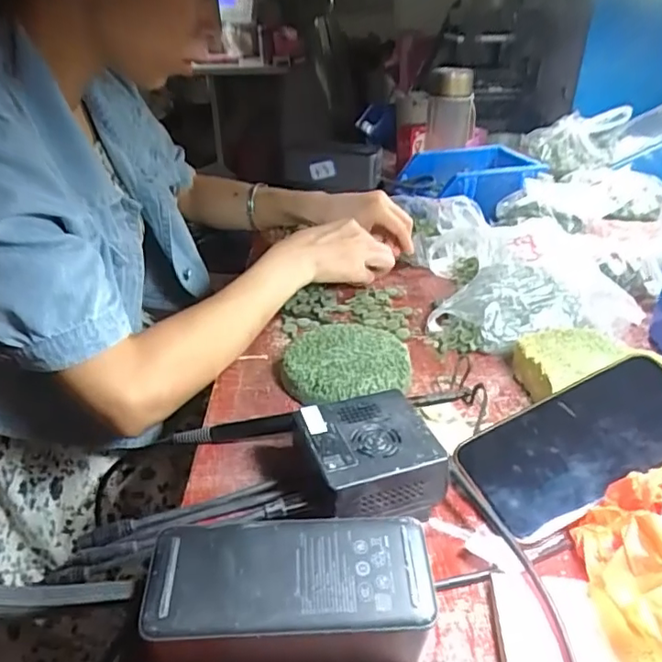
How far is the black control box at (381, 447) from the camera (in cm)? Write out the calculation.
Endpoints: (303, 455), (447, 455)
Actual span ~ 9.1 cm
Span in pixels = 447 - 303 = 144 px
Focal length ~ 570 px
Distance from the camera = focal length * actual span / span in pixels = 570 * 9.1 / 144 = 36.0 cm
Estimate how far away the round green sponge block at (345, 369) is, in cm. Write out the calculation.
Endpoints: (279, 370), (409, 355)
Actual span ~ 10.8 cm
Span in pixels = sqrt((409 - 279)**2 + (370 - 355)**2) = 131 px
Distance from the camera = focal length * actual span / span in pixels = 570 * 10.8 / 131 = 47.0 cm
